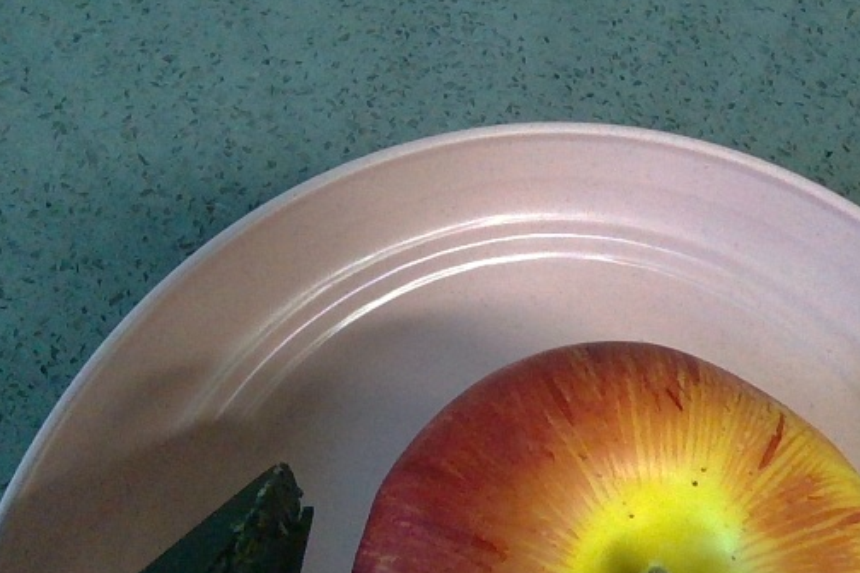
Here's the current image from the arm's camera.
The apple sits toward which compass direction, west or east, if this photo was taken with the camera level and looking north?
East.
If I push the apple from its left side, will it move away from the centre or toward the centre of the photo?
Away from the centre.
